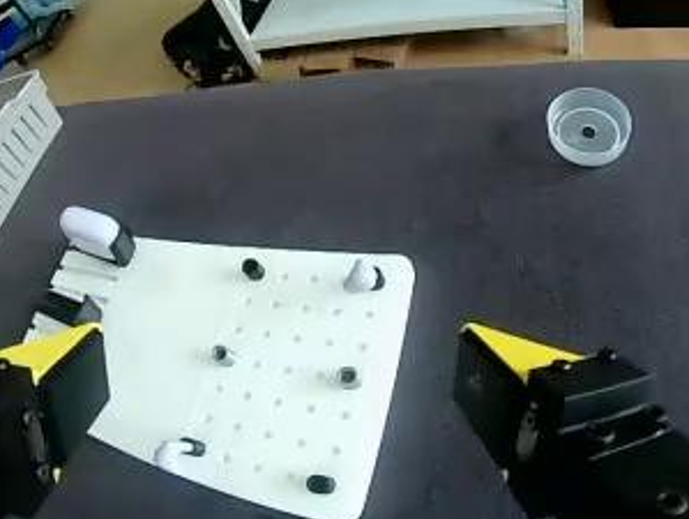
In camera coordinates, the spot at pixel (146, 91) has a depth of 74.5 inches.
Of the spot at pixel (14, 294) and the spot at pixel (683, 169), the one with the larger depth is the spot at pixel (14, 294).
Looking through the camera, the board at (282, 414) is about 10.5 inches away.
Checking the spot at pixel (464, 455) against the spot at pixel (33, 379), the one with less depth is the spot at pixel (33, 379).
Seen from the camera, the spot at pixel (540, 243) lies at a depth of 10.9 inches.
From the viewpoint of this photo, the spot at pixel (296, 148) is 14.8 inches away.
